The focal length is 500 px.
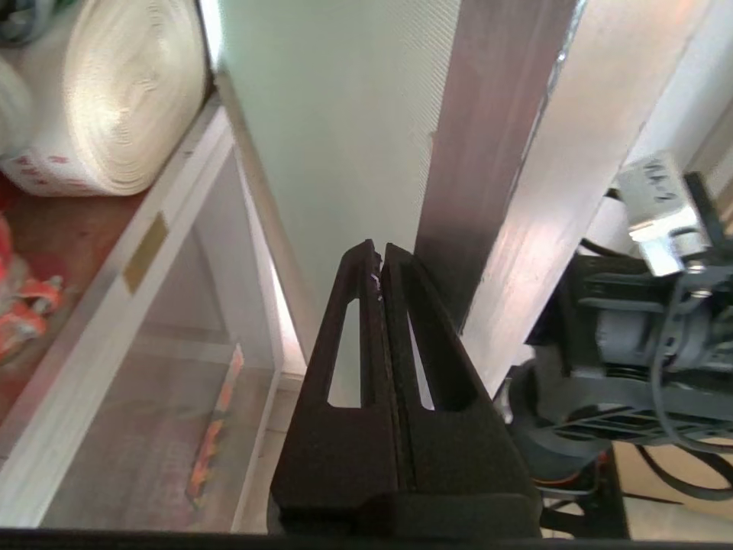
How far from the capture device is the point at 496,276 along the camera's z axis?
126 millimetres

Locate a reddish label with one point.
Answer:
[211, 428]

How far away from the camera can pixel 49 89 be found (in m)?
0.365

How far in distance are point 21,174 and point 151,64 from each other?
0.157 meters

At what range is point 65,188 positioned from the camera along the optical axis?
0.434 m

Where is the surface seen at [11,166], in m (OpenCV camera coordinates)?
(-0.310, -0.094, 0.412)

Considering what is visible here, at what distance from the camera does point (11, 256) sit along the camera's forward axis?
1.153 feet

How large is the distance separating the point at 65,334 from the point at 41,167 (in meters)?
0.148

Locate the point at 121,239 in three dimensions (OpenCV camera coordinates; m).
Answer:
(-0.227, -0.033, 0.447)

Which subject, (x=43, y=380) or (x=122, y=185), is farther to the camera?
(x=122, y=185)

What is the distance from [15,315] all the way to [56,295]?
0.033 m

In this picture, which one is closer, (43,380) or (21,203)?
(43,380)

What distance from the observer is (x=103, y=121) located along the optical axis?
411mm

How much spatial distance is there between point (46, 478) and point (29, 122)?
0.263 meters

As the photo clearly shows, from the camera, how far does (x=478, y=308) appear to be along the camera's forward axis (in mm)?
133

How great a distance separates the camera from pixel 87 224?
449mm

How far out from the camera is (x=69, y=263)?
41.9 cm
